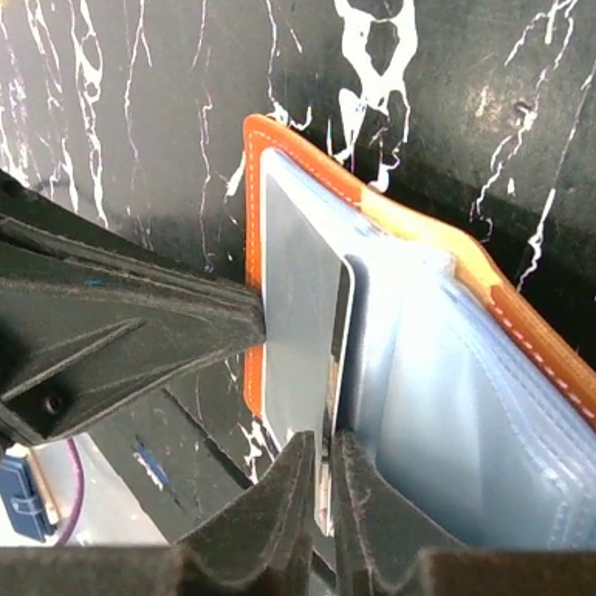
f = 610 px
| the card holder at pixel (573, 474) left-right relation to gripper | right |
